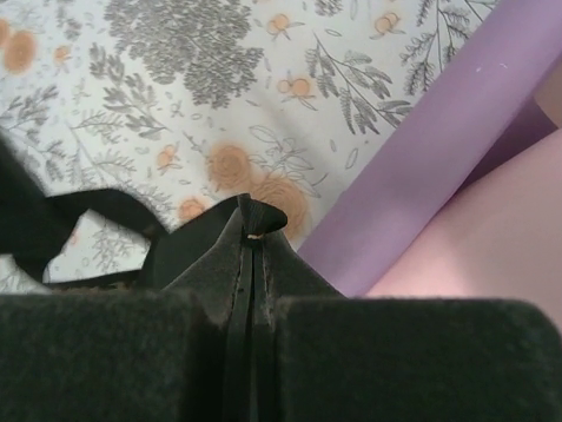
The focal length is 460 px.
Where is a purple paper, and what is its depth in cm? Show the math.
Pixel: (425, 162)
Endpoints: (431, 86), (496, 139)
Size in pixels = √((496 − 431)² + (139 − 86)²) = 84 px
Physical size ≈ 3.6 cm
Depth = focal length × physical size ÷ size in pixels = 460 × 3.6 ÷ 84 = 19.7 cm
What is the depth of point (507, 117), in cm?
17.8
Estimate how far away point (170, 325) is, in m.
0.033
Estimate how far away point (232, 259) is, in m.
0.099
